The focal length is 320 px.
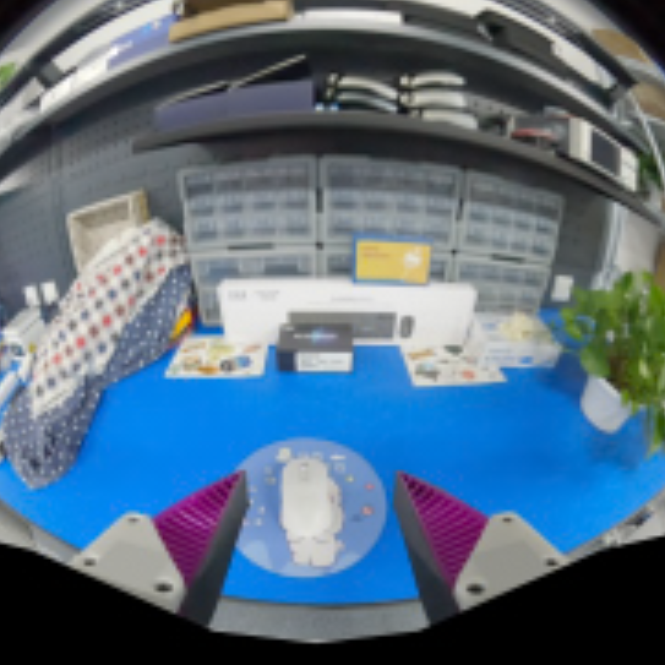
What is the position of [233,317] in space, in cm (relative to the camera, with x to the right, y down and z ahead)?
(-20.7, -3.3, 65.1)

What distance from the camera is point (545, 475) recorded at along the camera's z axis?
393 millimetres

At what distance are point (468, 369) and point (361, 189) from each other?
16.58 inches

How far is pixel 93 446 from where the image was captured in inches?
16.36

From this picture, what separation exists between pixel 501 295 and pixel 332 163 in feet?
1.616

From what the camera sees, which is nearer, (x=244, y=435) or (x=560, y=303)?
(x=244, y=435)

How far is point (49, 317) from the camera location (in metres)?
0.779

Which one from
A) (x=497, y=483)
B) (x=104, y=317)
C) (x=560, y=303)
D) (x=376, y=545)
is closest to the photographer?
(x=376, y=545)

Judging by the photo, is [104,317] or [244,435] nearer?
[244,435]

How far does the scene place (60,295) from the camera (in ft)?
2.750

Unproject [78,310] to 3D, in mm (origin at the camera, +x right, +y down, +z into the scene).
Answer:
(-502, -53, 490)

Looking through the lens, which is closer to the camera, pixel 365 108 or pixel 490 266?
pixel 365 108

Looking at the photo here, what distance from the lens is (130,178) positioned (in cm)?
67.4

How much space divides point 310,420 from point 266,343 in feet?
0.788

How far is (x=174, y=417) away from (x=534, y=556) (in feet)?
1.826

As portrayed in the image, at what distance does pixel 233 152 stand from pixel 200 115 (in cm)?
23.9

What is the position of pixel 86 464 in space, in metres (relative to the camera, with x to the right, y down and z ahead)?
(-0.407, 0.214, 0.379)

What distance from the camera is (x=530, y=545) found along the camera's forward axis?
2.65 inches

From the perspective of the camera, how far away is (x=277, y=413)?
52.0cm

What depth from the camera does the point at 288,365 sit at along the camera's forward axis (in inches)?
23.83

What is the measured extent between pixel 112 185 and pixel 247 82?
0.547 metres

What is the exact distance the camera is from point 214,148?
662 millimetres

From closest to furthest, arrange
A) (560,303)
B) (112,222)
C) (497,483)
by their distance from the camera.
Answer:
(497,483), (112,222), (560,303)
